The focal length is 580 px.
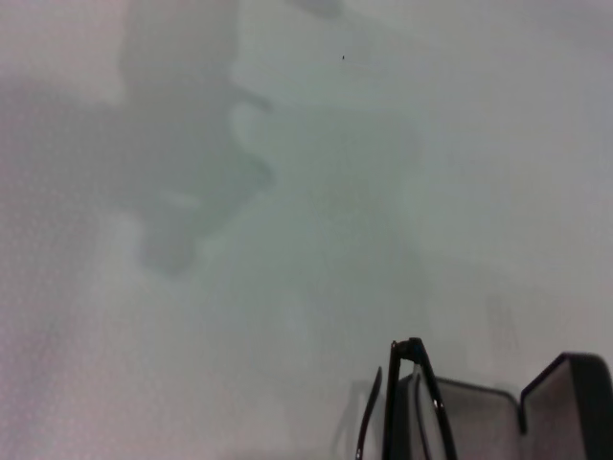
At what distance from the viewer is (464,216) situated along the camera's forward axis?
33.1 cm

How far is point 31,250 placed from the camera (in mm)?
220

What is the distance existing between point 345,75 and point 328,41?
0.079 ft

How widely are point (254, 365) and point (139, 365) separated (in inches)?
1.79

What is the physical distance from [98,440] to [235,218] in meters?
0.11

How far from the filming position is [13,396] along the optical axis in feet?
0.64

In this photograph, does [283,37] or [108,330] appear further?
[283,37]

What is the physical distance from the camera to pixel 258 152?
11.30 inches

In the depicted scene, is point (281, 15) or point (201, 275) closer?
point (201, 275)

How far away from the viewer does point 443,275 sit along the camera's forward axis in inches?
12.01

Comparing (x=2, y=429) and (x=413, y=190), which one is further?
(x=413, y=190)

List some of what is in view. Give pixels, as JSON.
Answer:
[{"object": "black glasses case", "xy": [567, 403]}]

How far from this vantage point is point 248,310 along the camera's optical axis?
0.809 feet

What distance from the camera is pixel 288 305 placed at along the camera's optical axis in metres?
0.26

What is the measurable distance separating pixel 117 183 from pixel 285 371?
0.349 feet

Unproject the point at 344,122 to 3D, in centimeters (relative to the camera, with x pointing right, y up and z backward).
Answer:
(1.7, 6.1, -32.3)

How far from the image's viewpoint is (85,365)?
21.0cm

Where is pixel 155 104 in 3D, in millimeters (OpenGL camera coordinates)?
(-74, 59, -274)
